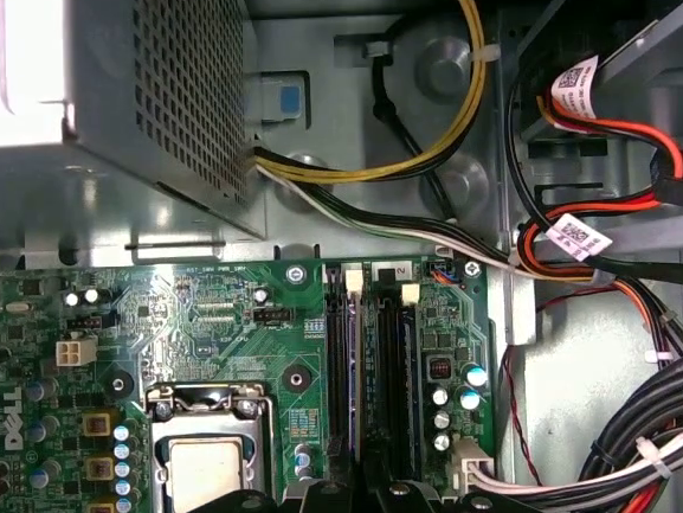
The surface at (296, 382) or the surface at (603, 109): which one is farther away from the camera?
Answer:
The surface at (296, 382)
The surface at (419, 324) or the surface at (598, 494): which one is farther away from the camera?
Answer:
The surface at (419, 324)
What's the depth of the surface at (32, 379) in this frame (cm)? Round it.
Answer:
19 cm
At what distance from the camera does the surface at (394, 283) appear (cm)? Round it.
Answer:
19 cm
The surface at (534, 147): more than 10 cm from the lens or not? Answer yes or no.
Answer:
Yes
